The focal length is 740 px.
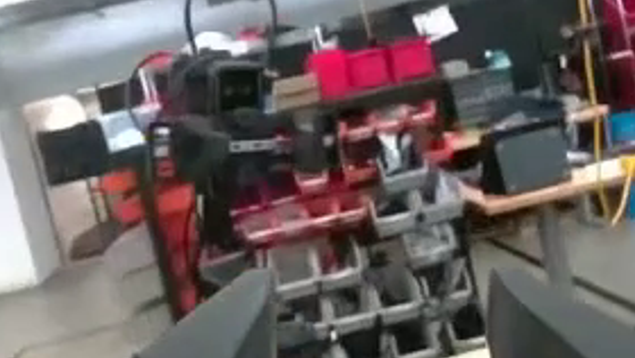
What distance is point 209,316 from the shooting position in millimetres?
86

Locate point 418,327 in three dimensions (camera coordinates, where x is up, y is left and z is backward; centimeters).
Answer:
(-51.1, -34.5, -252.5)

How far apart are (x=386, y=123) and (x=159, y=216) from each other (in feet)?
3.243

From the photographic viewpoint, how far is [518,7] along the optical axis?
5541 mm

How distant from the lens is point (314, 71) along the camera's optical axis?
249.8cm

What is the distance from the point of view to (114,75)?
546.2 centimetres

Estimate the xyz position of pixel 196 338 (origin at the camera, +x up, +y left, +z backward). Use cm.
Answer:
(-1.7, 1.3, -8.0)

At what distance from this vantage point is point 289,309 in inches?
98.85

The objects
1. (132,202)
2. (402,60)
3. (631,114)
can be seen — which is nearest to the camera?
(402,60)

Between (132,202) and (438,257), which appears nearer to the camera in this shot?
(438,257)

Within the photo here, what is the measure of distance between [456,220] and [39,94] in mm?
3941

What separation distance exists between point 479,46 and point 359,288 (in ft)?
11.385

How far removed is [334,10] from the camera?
18.184 feet

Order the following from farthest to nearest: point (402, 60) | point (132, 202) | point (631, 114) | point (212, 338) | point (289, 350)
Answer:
1. point (631, 114)
2. point (132, 202)
3. point (402, 60)
4. point (289, 350)
5. point (212, 338)

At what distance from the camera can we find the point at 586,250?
4.489 meters

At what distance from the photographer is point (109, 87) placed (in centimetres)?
527.2

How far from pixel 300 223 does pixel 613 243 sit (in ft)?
8.948

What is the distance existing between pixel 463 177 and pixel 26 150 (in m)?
3.867

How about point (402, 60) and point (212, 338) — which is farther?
point (402, 60)

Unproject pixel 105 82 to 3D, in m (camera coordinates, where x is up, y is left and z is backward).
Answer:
(0.722, 1.593, -5.456)

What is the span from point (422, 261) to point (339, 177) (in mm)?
407

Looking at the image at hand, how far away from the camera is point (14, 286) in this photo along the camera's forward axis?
216.73 inches

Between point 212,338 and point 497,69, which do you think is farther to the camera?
point 497,69
